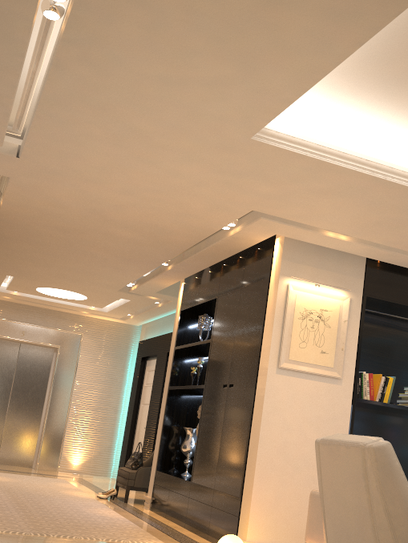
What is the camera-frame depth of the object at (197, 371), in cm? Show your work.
Edges: (201, 357), (191, 384)
Physical size across the view: about 33.2 cm
Size in pixels = sqrt((201 - 191)^2 + (384 - 357)^2) = 29 px
Focal length: about 710 px
Distance from the camera = focal length * physical size / size in pixels = 710 * 33.2 / 29 = 812.8 cm
